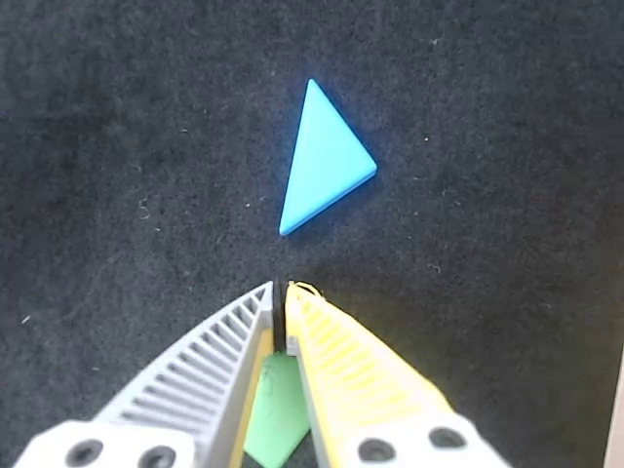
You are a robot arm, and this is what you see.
Q: Where along the depth axis is the blue triangle at (326,161), counting from the camera (meters)? Number only.
A: 0.13
Q: From the surface at (437,207), how far is the blue triangle at (326,161) (meters)? Number only.
A: 0.04
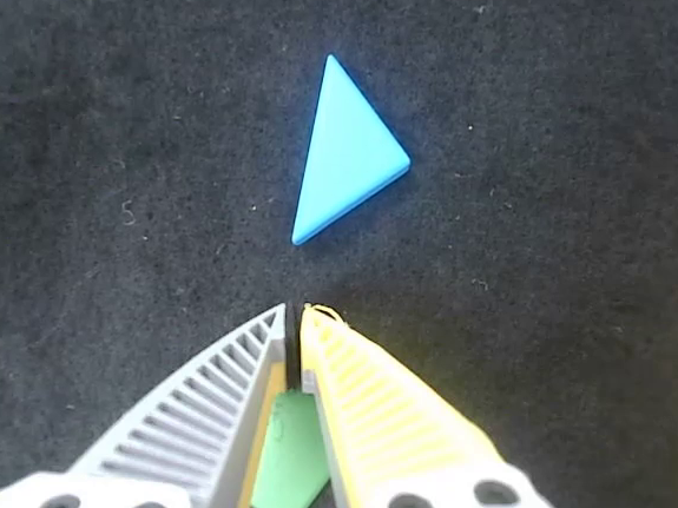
Q: Where along the depth axis is the cloth at (98,106), counting from the camera (meters)? Number only.
A: 0.14
Q: From the cloth at (98,106), how far is the surface at (550,393) (meters)? Number only.
A: 0.13
